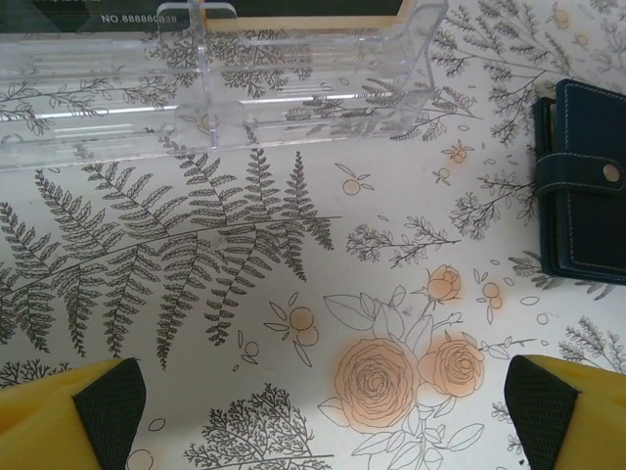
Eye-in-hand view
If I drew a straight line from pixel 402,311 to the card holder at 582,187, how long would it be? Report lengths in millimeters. Approximately 112 millimeters
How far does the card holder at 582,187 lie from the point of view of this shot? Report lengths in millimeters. Approximately 190 millimeters
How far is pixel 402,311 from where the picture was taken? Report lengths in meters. Approximately 0.178 meters
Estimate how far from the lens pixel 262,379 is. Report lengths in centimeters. Approximately 15.9 centimeters
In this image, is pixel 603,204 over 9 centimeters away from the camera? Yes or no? Yes
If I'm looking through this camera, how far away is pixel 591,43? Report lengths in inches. Approximately 9.6 inches
